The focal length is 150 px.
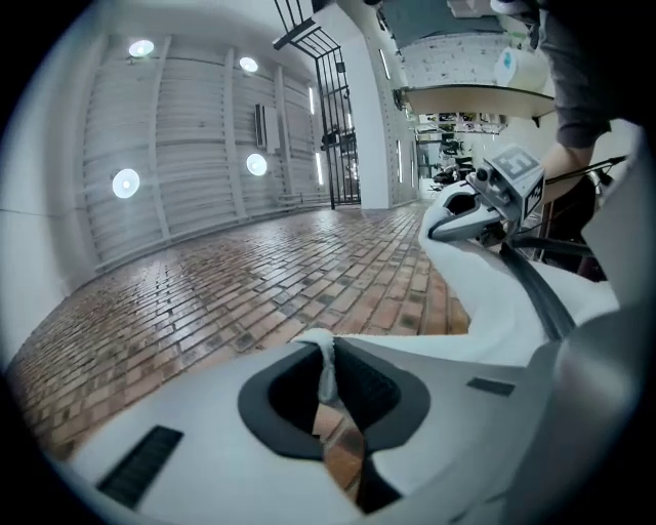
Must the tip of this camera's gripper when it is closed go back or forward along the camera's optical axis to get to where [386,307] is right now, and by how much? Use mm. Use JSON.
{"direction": "forward", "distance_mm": 280}

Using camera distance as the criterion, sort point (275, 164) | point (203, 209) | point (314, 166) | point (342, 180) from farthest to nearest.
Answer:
point (314, 166)
point (275, 164)
point (342, 180)
point (203, 209)

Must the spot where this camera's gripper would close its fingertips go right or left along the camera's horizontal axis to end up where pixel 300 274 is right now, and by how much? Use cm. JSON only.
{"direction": "left", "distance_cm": 11.5}

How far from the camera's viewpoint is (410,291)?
43.7 centimetres

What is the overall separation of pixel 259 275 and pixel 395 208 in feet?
10.211

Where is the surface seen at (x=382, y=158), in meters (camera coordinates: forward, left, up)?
(2.771, -1.151, 2.068)

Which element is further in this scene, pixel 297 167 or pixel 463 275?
pixel 297 167

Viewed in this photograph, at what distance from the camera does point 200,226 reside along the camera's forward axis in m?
3.005

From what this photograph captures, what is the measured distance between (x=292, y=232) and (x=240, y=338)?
1278 millimetres

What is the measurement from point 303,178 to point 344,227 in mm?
4720

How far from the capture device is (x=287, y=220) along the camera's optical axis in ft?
8.250

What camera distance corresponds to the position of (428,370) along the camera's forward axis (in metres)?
0.056

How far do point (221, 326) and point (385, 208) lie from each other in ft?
11.110

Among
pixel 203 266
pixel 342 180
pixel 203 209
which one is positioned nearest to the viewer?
pixel 203 266

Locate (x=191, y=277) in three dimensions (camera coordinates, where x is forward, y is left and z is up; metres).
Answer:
(0.700, 0.759, -0.106)

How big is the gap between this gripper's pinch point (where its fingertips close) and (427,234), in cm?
17.8

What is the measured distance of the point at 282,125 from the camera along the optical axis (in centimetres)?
410.1

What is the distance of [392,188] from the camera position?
3.236 meters

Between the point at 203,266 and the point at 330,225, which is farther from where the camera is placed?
the point at 330,225

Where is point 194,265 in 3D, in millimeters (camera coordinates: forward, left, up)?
(896, 935, -46)

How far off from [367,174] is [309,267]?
318.1 centimetres

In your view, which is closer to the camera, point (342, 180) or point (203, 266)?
point (203, 266)

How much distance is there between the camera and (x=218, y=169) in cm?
312.7

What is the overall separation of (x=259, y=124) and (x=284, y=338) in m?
5.650

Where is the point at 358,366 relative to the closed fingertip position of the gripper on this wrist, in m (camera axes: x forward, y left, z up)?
(-0.032, -0.010, -0.009)

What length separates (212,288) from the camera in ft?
1.858

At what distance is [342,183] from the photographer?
3853 millimetres
